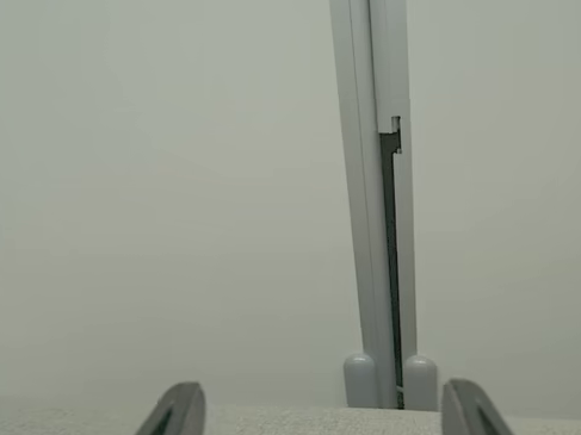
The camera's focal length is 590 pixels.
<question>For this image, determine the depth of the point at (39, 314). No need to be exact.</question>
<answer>81 centimeters</answer>
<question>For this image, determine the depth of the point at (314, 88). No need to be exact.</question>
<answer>62 centimeters</answer>
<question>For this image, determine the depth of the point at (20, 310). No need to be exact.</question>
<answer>81 centimeters</answer>
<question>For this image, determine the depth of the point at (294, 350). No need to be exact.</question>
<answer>71 centimeters</answer>
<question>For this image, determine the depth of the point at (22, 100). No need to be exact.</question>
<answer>72 centimeters</answer>
